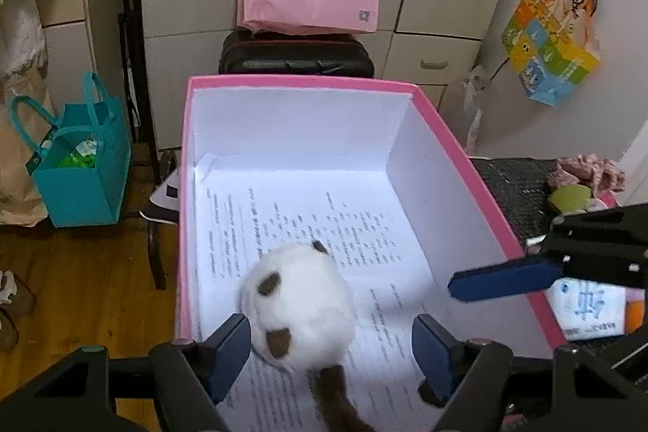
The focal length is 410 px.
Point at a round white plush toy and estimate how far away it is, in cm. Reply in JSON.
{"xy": [298, 307], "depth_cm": 24.3}
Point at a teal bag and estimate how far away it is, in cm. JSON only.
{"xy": [78, 195], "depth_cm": 82.4}
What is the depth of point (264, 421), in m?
0.254
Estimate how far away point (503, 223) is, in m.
0.260
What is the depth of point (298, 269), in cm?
25.1
